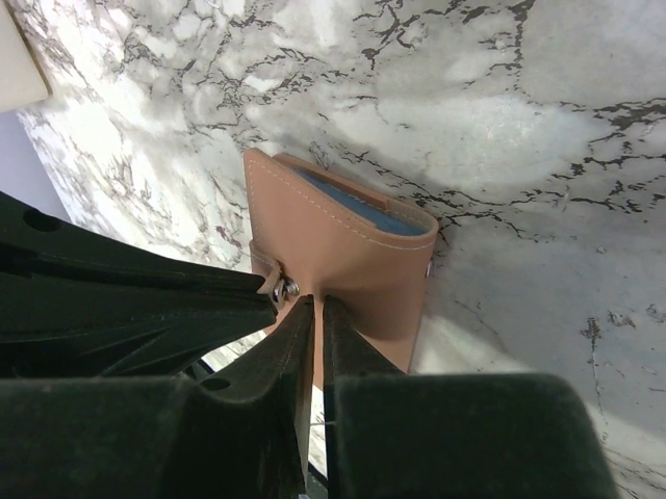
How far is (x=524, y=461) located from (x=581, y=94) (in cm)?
7.9

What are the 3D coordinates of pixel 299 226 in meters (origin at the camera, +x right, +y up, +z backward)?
(-0.013, 0.009, -0.138)

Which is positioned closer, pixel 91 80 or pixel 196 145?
pixel 196 145

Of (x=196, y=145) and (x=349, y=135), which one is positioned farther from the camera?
(x=196, y=145)

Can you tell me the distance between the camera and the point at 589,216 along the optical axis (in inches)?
3.58

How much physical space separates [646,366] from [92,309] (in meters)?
0.145

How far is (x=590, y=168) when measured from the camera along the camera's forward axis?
0.283 feet

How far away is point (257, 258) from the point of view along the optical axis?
0.170 m

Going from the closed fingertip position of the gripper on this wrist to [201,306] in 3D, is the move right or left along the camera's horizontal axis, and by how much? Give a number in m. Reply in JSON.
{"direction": "left", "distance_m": 0.039}

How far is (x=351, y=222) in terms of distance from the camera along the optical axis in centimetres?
11.7

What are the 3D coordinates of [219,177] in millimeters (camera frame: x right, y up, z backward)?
(-60, 39, -210)

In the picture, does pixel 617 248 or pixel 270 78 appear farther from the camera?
pixel 270 78

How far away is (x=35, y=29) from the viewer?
1.023 ft

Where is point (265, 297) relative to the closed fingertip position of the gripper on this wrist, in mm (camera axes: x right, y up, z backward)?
(-21, 2, -8)

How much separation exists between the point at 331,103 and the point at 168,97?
120 millimetres

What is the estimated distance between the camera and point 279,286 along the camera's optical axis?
16.0cm

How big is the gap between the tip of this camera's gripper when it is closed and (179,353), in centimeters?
5.7

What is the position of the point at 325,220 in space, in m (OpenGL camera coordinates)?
(-0.003, 0.010, -0.126)

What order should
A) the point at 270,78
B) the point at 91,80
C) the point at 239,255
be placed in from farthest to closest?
the point at 91,80
the point at 239,255
the point at 270,78

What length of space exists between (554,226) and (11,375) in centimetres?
15.3

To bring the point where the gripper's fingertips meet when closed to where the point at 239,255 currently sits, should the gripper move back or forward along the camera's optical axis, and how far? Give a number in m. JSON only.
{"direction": "forward", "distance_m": 0.089}

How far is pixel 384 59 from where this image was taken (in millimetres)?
110

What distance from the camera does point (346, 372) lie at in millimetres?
79

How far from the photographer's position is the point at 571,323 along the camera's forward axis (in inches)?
4.20

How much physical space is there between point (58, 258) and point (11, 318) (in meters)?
0.022

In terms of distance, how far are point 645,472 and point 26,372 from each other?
180 millimetres

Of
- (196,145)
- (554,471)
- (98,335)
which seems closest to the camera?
(554,471)
